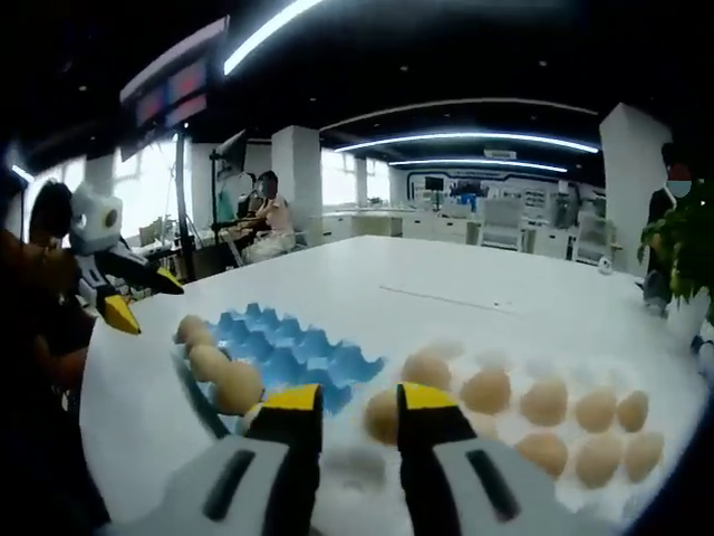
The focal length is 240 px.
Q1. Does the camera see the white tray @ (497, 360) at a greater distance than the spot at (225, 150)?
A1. Nope

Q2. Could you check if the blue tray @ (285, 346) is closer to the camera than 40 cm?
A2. Yep

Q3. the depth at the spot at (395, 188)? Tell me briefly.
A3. 628 cm.

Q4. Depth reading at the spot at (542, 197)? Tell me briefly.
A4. Depth: 515 cm.

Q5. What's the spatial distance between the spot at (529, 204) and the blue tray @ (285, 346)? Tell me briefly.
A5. It comes to 774 cm.

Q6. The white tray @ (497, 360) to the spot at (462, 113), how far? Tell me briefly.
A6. Around 453 cm.

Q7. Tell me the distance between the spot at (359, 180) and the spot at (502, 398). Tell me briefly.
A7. About 633 cm, straight-line.

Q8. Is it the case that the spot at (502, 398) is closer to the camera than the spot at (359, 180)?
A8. Yep

